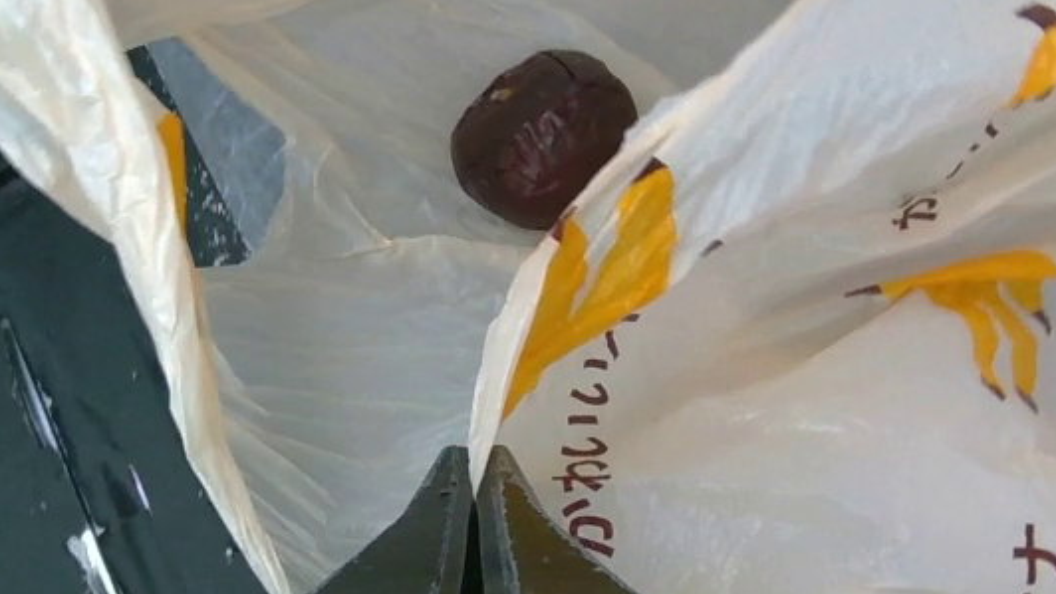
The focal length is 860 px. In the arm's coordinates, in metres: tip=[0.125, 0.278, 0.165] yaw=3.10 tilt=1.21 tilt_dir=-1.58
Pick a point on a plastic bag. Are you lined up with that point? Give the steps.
Plastic bag: at (900, 352)
Going straight down, the gripper lands at: (519, 555)
Error right in the picture: about 0.098 m
Error up in the picture: about 0.038 m
Picture right, in the arm's axes = (cos(yaw), sin(yaw)) = (cos(3.10), sin(3.10)) = (-0.999, 0.042)
Picture up, in the arm's axes = (-sin(yaw), cos(yaw)) = (-0.042, -0.999)
Move = error right * picture right + error up * picture up = 0.098 * (-0.999, 0.042) + 0.038 * (-0.042, -0.999) = (-0.099, -0.034) m
New position = tip + move = (0.125, 0.278) + (-0.099, -0.034) = (0.026, 0.244) m
Distance to move = sqrt((-0.099)^2 + (-0.034)^2) = 0.105 m
Lined up (within 0.02 m)? 0.105 >= 0.02, so no
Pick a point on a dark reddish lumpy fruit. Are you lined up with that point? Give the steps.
Dark reddish lumpy fruit: at (538, 132)
Going straight down, the gripper lands at: (519, 555)
Error right in the picture: about 0.012 m
Error up in the picture: about 0.099 m
Picture right, in the arm's axes = (cos(yaw), sin(yaw)) = (cos(3.10), sin(3.10)) = (-0.999, 0.042)
Picture up, in the arm's axes = (-sin(yaw), cos(yaw)) = (-0.042, -0.999)
Move = error right * picture right + error up * picture up = 0.012 * (-0.999, 0.042) + 0.099 * (-0.042, -0.999) = (-0.016, -0.098) m
New position = tip + move = (0.125, 0.278) + (-0.016, -0.098) = (0.109, 0.180) m
Distance to move = sqrt((-0.016)^2 + (-0.098)^2) = 0.099 m
Lined up (within 0.02 m)? 0.099 >= 0.02, so no
